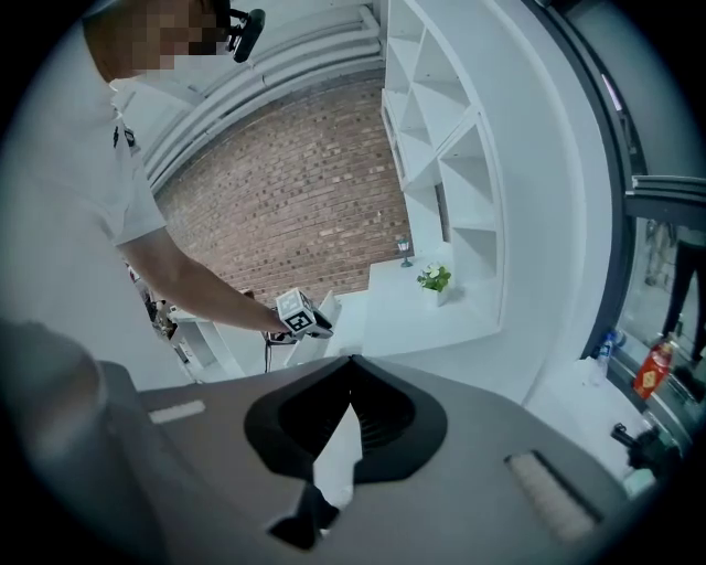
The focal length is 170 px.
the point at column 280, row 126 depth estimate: 1137 mm
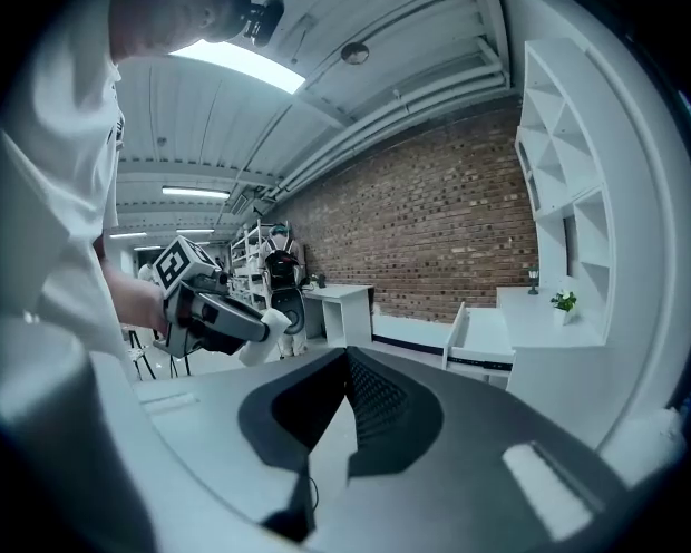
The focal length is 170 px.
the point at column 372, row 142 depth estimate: 1681 mm
